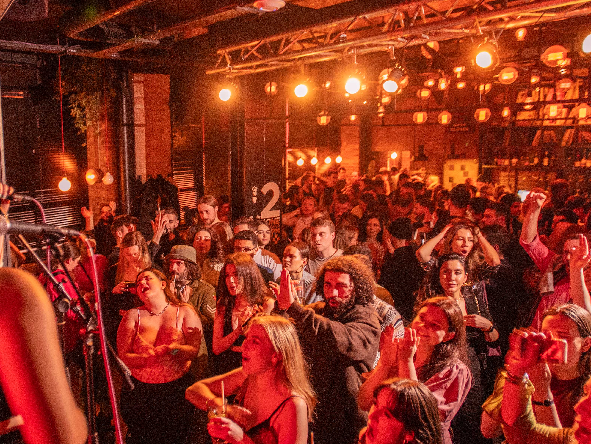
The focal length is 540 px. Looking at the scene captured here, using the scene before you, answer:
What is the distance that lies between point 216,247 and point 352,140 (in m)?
12.2

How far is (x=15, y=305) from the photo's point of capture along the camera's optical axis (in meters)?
1.06

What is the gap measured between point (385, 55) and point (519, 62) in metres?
3.25

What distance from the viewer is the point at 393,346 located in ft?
8.49

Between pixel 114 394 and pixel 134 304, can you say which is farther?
pixel 134 304

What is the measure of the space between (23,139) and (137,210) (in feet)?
6.29

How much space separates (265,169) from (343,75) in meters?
2.41

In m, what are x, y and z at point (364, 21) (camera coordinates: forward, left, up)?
(7.92, -0.97, 2.89)

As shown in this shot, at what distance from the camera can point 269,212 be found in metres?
11.0

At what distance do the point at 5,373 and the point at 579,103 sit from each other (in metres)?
13.7

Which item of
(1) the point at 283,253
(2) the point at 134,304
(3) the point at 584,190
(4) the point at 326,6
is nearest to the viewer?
(2) the point at 134,304

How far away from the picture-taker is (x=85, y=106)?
785 centimetres

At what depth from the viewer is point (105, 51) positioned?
7167mm

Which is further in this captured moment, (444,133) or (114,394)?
(444,133)

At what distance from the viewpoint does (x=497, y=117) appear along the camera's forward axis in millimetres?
14731

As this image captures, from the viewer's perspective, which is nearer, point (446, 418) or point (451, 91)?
point (446, 418)

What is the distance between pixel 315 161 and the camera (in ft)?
45.4

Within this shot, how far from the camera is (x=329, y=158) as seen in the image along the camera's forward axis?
46.2 ft

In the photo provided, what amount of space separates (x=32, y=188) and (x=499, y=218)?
6.31 metres

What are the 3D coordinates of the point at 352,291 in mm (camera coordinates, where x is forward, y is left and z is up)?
(3187, -328, -410)

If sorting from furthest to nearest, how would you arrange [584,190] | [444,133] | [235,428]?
1. [444,133]
2. [584,190]
3. [235,428]

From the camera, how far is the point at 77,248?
195 centimetres

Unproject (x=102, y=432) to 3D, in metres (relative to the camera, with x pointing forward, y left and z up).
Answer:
(4.05, 1.52, -1.65)
